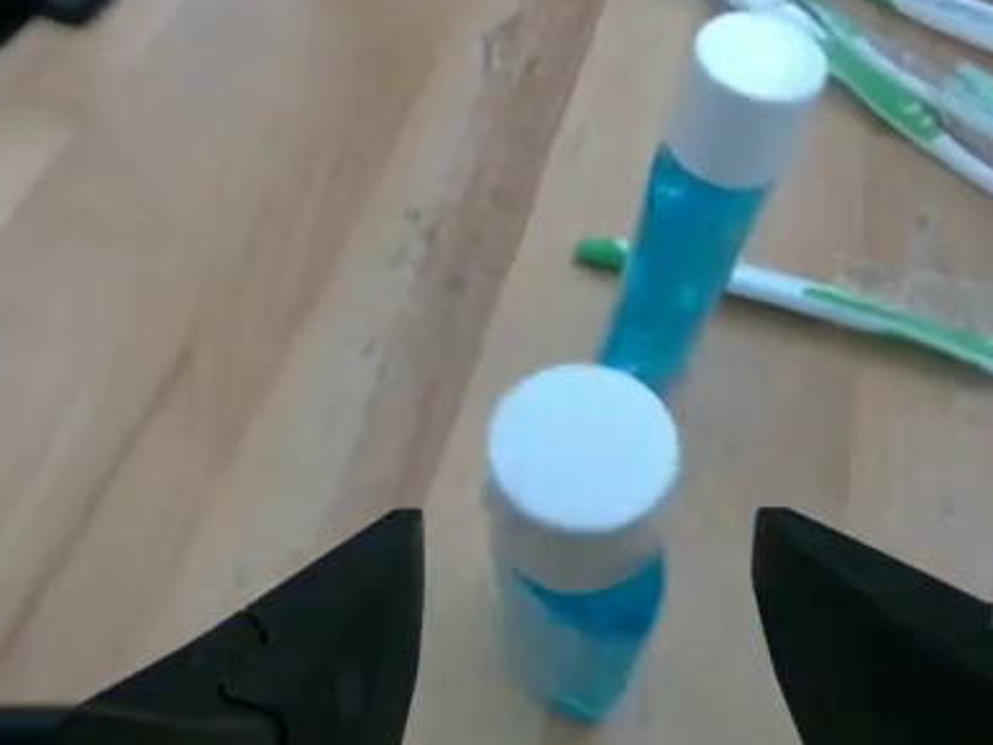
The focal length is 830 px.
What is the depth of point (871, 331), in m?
0.21
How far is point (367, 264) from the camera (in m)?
0.22
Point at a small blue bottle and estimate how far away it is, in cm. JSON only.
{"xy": [756, 75], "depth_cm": 13.3}
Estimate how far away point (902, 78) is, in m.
0.26
